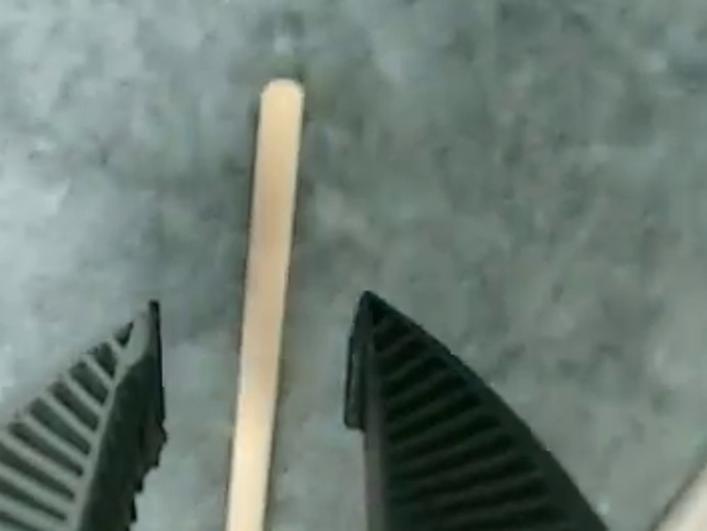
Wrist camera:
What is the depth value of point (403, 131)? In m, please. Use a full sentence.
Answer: Point (403, 131) appears at a camera distance of 0.144 meters.
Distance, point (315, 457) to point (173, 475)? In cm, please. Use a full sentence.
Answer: Measured in 3D, the distance from point (315, 457) to point (173, 475) is 2.6 centimeters.
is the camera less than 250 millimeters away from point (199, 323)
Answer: Yes.
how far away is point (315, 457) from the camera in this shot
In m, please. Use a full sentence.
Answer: Point (315, 457) has a depth from the camera of 0.164 meters.
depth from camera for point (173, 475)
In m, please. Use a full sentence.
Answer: From the viewpoint of this photo, point (173, 475) is 0.160 meters away.
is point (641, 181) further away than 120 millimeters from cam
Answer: Yes.
